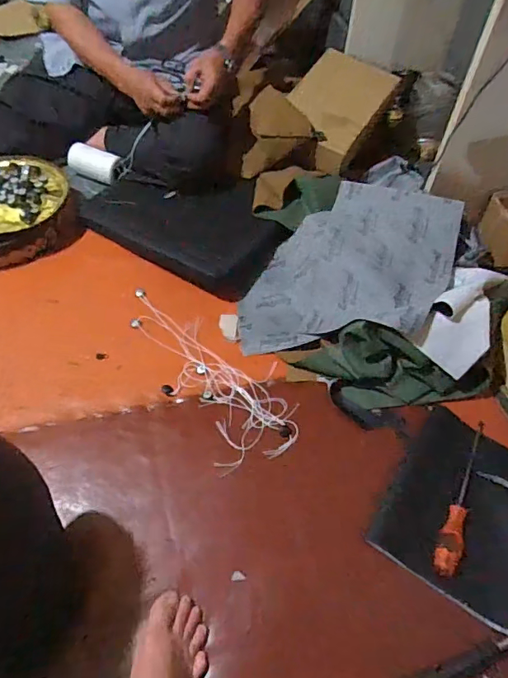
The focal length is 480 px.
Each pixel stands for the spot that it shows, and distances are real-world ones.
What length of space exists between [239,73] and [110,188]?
45.0cm

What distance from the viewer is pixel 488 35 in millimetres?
738

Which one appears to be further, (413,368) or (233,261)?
(233,261)

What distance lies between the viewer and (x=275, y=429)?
0.818m

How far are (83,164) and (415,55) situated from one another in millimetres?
825

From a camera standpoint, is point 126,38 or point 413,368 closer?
point 413,368

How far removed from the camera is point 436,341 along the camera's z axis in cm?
80.5

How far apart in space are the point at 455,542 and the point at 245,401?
1.267 feet

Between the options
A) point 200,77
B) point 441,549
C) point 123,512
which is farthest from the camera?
point 200,77

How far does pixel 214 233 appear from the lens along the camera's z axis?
104.6 centimetres

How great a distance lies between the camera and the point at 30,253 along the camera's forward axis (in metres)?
0.995

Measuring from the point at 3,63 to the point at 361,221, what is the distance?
3.991 ft

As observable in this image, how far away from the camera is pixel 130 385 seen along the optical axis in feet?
2.853

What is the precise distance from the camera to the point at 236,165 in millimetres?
1135

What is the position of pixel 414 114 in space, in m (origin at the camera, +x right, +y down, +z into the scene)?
(0.384, -0.538, 1.159)

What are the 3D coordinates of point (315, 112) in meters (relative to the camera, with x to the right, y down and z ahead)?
(0.140, -0.517, 1.105)

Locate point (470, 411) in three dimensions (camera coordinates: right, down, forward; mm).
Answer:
(369, 123, 825)

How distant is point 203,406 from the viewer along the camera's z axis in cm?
84.5

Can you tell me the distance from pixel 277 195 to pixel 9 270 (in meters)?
0.571

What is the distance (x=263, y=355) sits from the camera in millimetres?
899

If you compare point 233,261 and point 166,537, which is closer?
point 166,537

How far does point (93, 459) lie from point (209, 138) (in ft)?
2.269

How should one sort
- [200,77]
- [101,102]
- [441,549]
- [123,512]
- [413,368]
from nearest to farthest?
1. [441,549]
2. [123,512]
3. [413,368]
4. [200,77]
5. [101,102]
